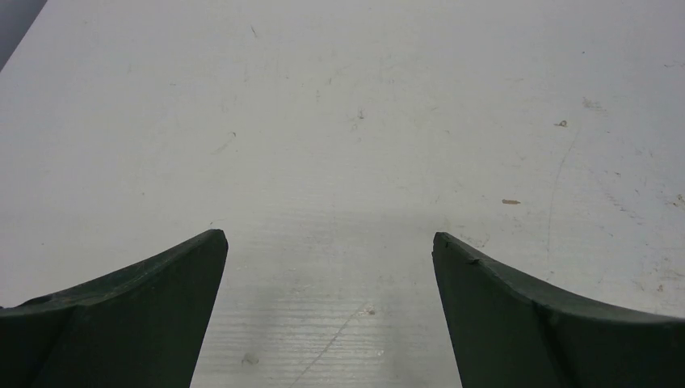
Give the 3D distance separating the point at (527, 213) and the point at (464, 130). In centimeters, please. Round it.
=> 8
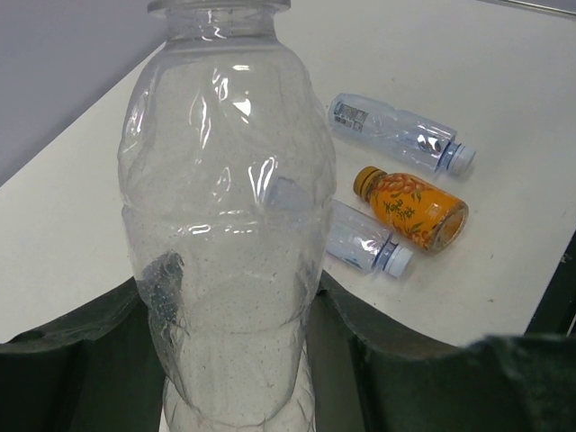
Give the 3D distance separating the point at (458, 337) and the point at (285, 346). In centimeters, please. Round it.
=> 36
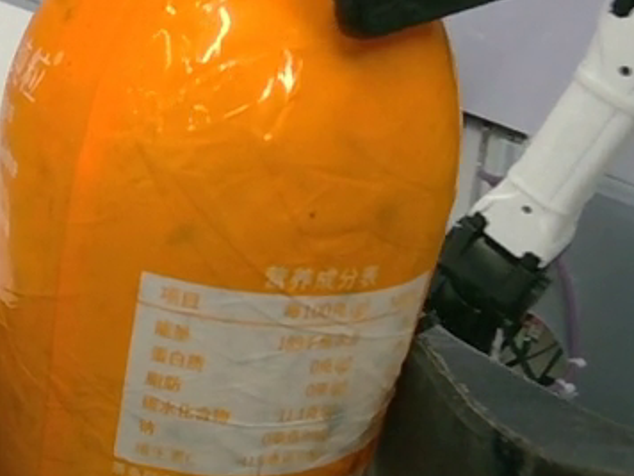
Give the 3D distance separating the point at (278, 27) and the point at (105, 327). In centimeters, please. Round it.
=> 4
